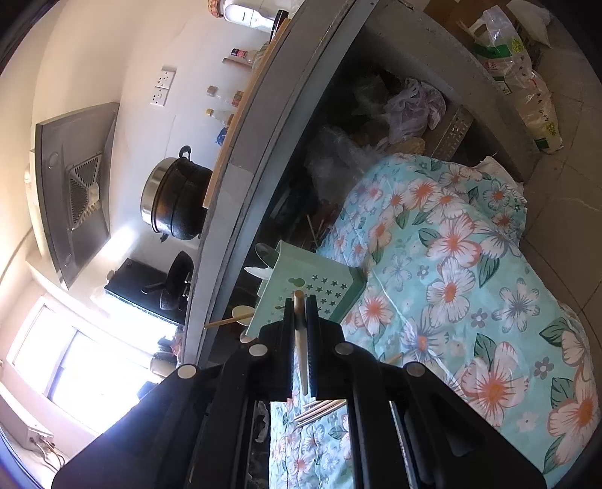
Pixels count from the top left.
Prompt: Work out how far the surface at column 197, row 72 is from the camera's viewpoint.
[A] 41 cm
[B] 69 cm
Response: B

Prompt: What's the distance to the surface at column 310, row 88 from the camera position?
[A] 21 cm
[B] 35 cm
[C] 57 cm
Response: B

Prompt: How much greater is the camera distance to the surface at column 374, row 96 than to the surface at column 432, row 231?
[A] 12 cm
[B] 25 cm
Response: B

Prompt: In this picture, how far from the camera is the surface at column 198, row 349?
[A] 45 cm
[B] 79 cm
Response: B

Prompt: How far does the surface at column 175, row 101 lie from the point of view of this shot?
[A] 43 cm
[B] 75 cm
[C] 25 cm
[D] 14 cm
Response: B

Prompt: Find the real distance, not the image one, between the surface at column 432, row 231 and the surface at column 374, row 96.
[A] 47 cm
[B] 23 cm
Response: A

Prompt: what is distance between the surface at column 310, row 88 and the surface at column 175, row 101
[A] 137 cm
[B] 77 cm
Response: B

